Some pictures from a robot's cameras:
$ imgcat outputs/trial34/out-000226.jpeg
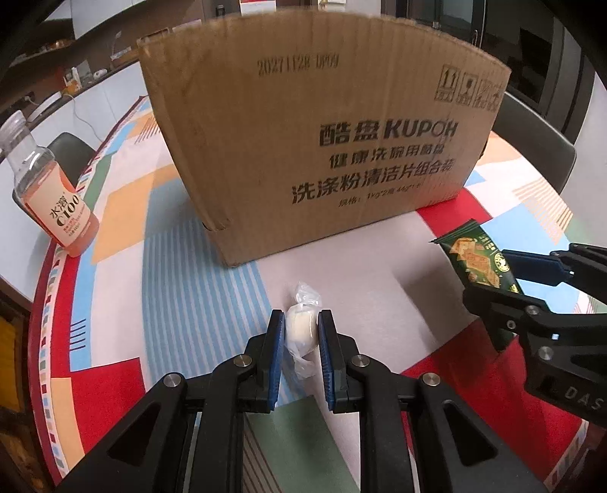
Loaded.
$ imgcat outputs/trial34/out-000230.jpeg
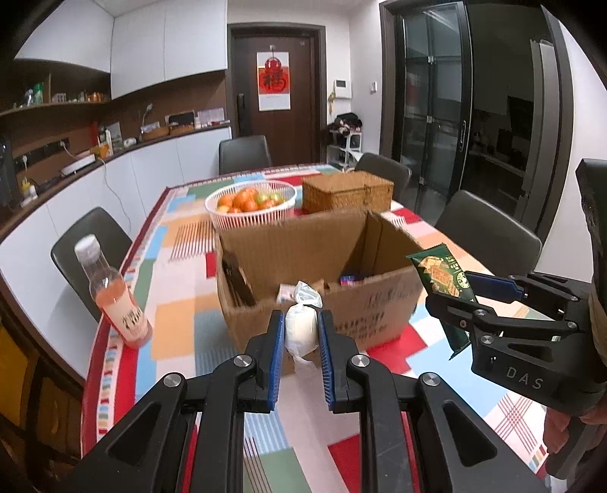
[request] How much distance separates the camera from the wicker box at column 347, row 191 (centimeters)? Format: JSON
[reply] {"value_cm": 59.8}
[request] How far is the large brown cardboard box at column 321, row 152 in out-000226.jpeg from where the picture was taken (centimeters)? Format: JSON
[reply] {"value_cm": 10.9}
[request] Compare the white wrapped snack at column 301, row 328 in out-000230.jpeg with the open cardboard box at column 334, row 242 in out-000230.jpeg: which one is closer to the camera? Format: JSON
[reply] {"value": "white wrapped snack"}
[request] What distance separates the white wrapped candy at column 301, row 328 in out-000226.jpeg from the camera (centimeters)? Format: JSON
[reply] {"value_cm": 12.5}
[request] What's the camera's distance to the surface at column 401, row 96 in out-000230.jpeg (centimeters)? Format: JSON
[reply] {"value_cm": 148.6}
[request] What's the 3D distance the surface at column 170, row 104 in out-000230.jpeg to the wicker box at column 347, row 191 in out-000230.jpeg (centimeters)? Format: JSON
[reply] {"value_cm": 204.2}
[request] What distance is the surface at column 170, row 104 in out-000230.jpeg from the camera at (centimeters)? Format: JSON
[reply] {"value_cm": 155.3}
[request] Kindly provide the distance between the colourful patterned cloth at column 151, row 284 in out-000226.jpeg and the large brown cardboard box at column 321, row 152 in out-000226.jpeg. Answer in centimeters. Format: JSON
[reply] {"value_cm": 16.4}
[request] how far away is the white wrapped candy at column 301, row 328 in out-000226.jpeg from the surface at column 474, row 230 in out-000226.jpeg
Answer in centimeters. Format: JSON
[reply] {"value_cm": 13.3}
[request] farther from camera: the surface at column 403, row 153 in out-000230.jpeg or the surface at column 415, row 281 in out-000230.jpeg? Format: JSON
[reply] {"value": "surface at column 403, row 153 in out-000230.jpeg"}
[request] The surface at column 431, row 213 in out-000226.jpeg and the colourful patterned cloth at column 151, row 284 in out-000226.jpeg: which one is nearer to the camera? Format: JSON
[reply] {"value": "colourful patterned cloth at column 151, row 284 in out-000226.jpeg"}
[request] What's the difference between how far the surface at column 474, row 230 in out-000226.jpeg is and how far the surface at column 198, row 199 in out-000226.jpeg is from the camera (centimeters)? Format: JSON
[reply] {"value_cm": 2.3}
